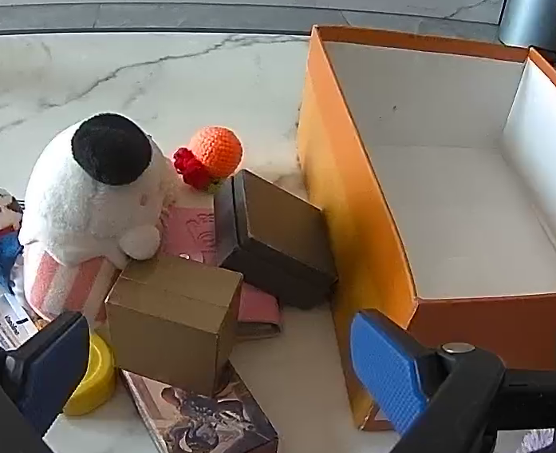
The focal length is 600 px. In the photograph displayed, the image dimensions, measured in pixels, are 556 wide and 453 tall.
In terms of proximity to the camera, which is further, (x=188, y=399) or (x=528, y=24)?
(x=528, y=24)

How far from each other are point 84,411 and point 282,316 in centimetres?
13.5

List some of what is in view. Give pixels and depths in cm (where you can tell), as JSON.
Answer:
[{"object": "orange ball", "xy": [217, 152], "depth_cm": 43.1}, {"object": "dark carton", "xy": [278, 240], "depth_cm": 34.5}, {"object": "yellow tub", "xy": [93, 375]}, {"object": "gold carton", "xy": [173, 325], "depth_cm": 26.4}, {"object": "white plush", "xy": [93, 197], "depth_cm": 25.7}, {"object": "flat picture pack", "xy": [214, 423], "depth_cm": 28.2}]

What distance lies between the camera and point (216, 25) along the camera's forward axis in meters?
1.643

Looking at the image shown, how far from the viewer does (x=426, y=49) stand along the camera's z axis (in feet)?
1.523

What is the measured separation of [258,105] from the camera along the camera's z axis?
1.839ft

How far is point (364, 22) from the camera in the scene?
5.868 ft

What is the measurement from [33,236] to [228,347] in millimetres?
111

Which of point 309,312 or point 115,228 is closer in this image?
point 115,228

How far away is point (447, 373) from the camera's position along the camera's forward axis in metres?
0.101

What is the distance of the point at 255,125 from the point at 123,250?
10.99 inches

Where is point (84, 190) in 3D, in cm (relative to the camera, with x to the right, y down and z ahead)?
(-8.7, -1.5, 25.5)

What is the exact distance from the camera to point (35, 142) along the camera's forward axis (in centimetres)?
47.3

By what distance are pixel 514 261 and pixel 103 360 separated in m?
0.307

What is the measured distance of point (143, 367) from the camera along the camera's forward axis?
291mm

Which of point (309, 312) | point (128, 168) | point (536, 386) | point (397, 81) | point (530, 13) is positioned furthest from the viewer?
point (530, 13)

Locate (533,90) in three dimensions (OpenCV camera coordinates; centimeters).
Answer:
(22.4, -11.3, 47.2)

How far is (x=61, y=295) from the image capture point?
0.895 feet
